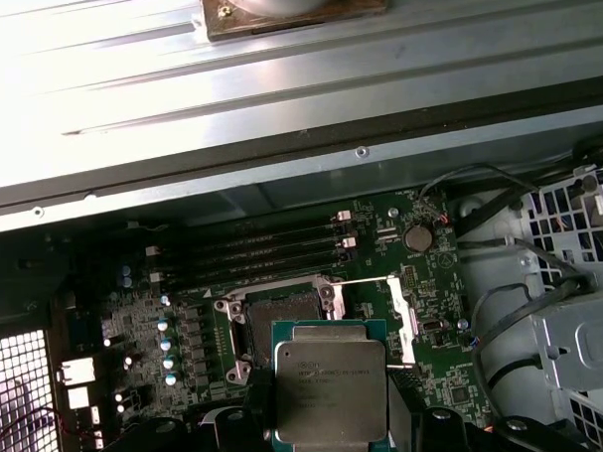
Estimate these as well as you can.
In the real scene, pixel 489,394 and the cpu cover at 401,321 are separated by 0.084 meters, point to point.
The actual distance between pixel 296,64 and pixel 394,6 is close to 0.097 meters.
The real-world distance between pixel 407,253 and pixel 380,234 is approximately 0.025 meters.
Going straight from pixel 146,15 to pixel 451,327 covers 0.361 meters.
As far as I can tell, the cpu cover at 401,321 is 0.299 meters from the camera.
